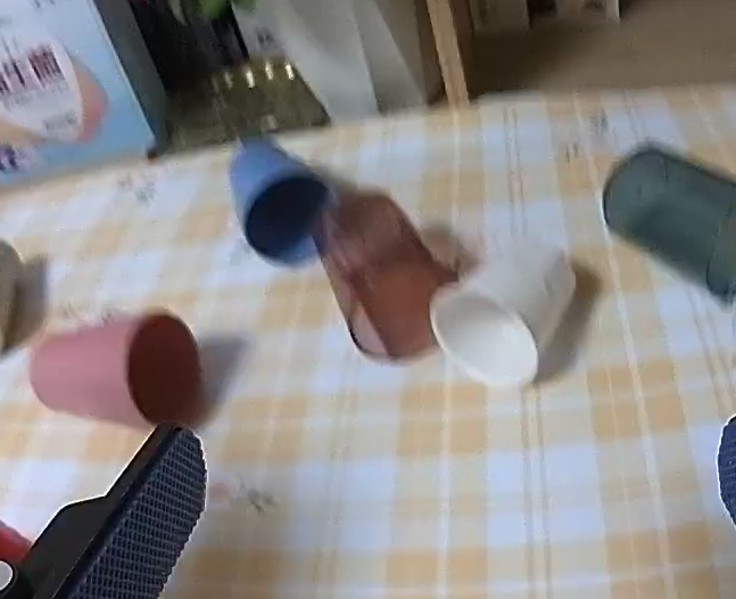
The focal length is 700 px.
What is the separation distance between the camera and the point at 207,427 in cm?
41.7

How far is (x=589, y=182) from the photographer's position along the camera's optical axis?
488mm

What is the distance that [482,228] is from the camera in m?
0.481

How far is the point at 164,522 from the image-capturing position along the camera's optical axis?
103 mm

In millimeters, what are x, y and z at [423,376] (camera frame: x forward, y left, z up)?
(403, -32, -44)

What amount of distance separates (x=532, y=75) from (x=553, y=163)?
0.624 ft

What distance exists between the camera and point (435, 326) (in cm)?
38.6

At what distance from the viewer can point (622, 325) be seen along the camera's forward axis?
389mm

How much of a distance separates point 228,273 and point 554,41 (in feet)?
1.446

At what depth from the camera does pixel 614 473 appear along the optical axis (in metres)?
0.325

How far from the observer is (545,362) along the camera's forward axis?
1.263 feet

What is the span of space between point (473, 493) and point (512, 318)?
96mm

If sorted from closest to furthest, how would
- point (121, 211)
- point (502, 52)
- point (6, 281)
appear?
point (6, 281) → point (121, 211) → point (502, 52)

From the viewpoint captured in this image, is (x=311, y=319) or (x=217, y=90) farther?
(x=217, y=90)

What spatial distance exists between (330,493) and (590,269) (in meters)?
0.211

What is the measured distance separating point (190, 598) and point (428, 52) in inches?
19.65

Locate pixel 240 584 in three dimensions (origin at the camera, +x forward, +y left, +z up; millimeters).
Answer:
(335, 68, -145)

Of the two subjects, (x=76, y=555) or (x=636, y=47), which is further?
(x=636, y=47)

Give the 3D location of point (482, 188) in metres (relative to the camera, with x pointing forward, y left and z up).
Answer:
(0.514, -0.085, 0.082)

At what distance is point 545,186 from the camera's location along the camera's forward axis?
49.9 centimetres

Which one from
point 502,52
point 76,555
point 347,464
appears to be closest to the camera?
point 76,555

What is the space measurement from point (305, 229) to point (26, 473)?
10.48 inches
